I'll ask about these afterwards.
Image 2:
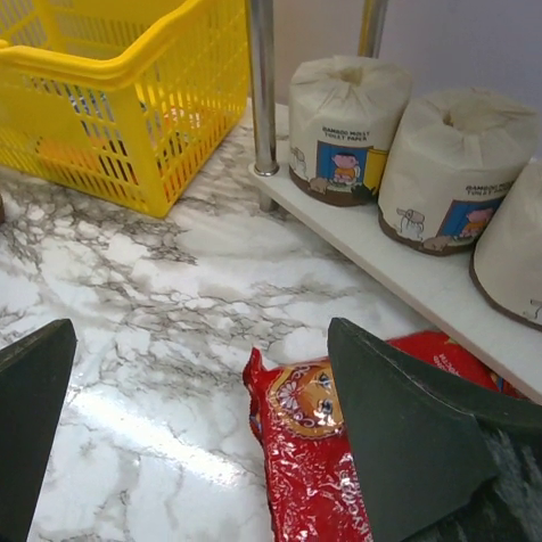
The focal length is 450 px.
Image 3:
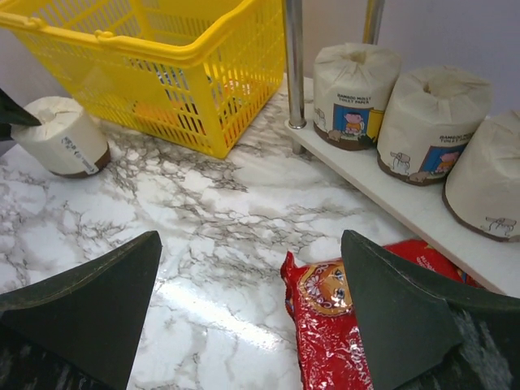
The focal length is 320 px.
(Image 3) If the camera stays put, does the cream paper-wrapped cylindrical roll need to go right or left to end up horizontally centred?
Left.
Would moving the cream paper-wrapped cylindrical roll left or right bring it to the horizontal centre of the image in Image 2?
Left.
